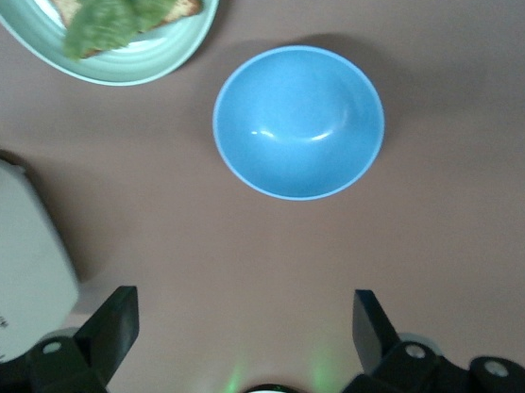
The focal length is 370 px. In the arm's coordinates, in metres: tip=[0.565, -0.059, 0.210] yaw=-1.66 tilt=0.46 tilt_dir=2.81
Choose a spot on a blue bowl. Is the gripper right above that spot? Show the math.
Blue bowl: at (298, 114)
Spot straight below the gripper: (281, 128)
Error right in the picture ~ 0.015 m
Error up in the picture ~ 0.014 m
Picture right, in the arm's axes = (cos(yaw), sin(yaw)) = (cos(-1.66), sin(-1.66)) = (-0.089, -0.996)
Picture up, in the arm's axes = (-sin(yaw), cos(yaw)) = (0.996, -0.089)
Move = error right * picture right + error up * picture up = 0.015 * (-0.089, -0.996) + 0.014 * (0.996, -0.089) = (0.013, -0.016) m
New position = tip + move = (0.565, -0.059) + (0.013, -0.016) = (0.578, -0.075) m
Length of the move = sqrt(0.013**2 + (-0.016)**2) = 0.021 m
Lined up (within 0.02 m)? 0.021 >= 0.02, so no
